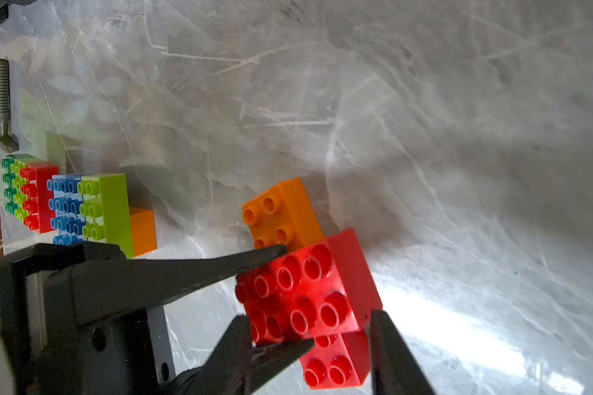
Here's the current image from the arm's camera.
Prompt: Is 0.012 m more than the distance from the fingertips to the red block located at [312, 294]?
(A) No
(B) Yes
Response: A

